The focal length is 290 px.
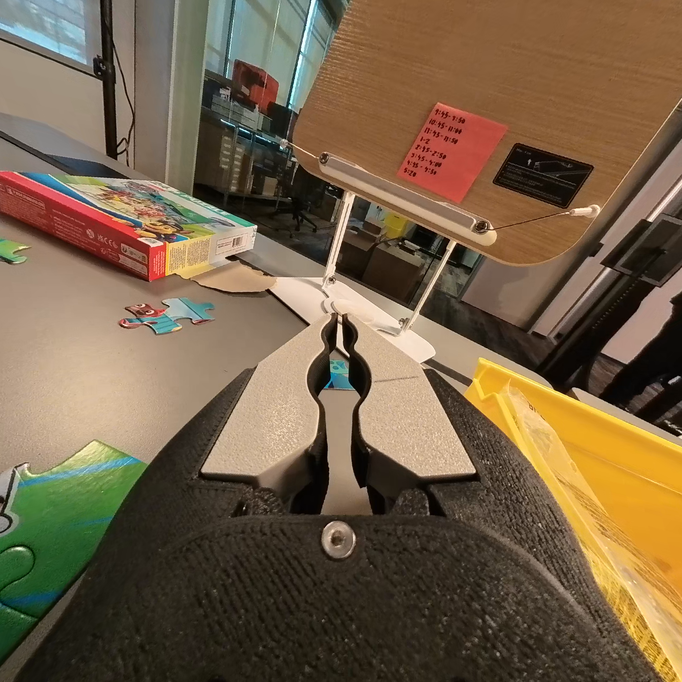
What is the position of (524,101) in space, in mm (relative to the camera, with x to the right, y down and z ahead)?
(172, -224, 268)

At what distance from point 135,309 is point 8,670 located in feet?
0.721

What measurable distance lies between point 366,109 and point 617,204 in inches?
160.85

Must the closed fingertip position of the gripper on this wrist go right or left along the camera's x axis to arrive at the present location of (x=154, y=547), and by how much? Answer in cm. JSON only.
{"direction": "left", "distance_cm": 3.4}

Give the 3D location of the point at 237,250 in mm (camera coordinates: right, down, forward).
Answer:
(-155, -136, 429)

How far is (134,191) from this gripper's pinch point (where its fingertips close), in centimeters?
40.5

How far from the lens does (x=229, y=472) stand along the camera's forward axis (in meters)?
0.065

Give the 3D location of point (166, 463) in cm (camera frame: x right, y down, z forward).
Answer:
(-4.1, 2.9, 6.7)

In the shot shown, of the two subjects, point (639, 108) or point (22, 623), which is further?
point (639, 108)

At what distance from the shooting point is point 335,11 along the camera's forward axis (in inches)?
175.37

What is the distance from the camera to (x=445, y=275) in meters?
4.947

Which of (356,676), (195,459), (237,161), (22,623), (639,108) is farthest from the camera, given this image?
(237,161)

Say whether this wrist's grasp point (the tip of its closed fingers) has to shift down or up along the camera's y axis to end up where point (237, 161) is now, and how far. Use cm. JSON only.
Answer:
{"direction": "up", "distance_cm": 211.6}

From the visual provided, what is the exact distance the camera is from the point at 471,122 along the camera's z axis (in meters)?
0.285

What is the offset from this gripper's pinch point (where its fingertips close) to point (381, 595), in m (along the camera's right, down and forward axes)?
(0.006, 0.052, -0.110)

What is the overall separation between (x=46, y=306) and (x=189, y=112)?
370.0cm

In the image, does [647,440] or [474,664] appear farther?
[647,440]

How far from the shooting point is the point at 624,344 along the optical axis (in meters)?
3.653

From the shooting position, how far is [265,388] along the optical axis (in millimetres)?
89

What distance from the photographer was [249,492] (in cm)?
6.1

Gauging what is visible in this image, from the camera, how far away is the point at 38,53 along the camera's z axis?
209.7 cm

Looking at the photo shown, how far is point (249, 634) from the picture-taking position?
0.132ft

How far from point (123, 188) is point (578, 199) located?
0.521 metres

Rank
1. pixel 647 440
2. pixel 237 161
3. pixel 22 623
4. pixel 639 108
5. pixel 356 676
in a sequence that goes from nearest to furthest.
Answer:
pixel 356 676 < pixel 22 623 < pixel 647 440 < pixel 639 108 < pixel 237 161

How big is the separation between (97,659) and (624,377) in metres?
2.834

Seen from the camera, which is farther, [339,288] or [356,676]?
[339,288]

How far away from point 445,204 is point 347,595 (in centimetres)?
30.9
